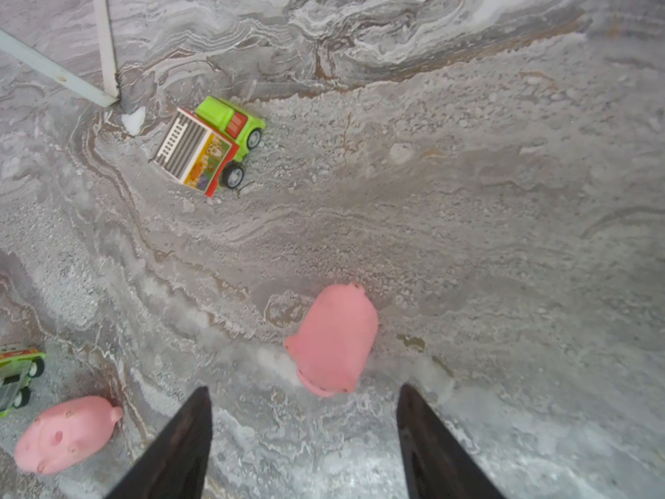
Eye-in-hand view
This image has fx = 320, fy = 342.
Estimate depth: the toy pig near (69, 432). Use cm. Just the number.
16.9
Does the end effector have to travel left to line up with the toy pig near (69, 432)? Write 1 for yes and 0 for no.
1
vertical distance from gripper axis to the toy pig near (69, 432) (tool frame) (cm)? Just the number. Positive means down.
8.0
